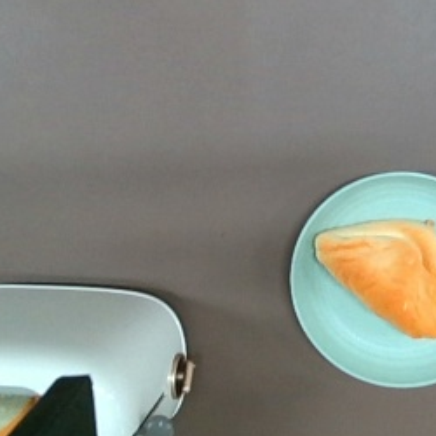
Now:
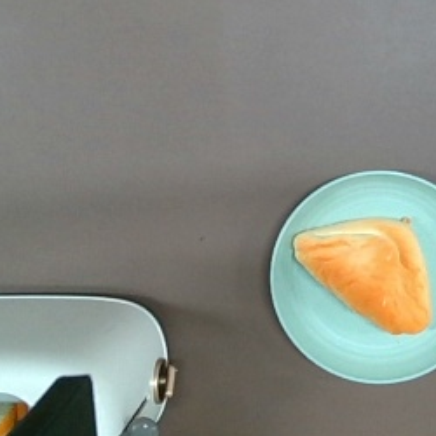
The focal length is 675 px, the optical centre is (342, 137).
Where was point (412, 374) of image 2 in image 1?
[432, 378]
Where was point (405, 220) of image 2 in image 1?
[429, 223]
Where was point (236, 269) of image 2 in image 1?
[256, 266]
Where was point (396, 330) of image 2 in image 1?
[417, 334]
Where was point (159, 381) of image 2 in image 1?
[177, 376]
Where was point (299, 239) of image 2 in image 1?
[320, 239]
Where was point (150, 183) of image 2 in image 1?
[172, 178]
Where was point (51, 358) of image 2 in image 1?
[69, 352]
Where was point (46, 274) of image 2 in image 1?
[68, 265]
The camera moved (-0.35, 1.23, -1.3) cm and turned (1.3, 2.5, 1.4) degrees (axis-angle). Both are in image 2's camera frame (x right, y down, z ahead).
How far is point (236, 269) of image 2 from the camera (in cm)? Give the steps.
In image 1: (256, 266)
Lens distortion: small
Corrected for the turn = (256, 266) rotated by (-1.3, -2.5, -1.4) degrees = (229, 285)
Disparity in y = 285 − 269 = 16 px
Pixels from centre = 285 − 137 = 148 px
Depth = (focal length × move down − pixels from centre × move ahead) / disparity = (675 × 1.23 − 148 × (-1.3)) / 16 = (830.25 − (-192.4)) / 16 = 1022.65 / 16 = 63.9 cm
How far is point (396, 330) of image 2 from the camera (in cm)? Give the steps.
In image 1: (417, 334)
Lens distortion: small
Corrected for the turn = (417, 334) rotated by (-1.3, -2.5, -1.4) degrees = (393, 348)
Disparity in y = 348 − 330 = 18 px
Pixels from centre = 348 − 137 = 211 px
Depth = (focal length × move down − pixels from centre × move ahead) / disparity = (675 × 1.23 − 211 × (-1.3)) / 18 = (830.25 − (-274.3)) / 18 = 1104.55 / 18 = 61.4 cm
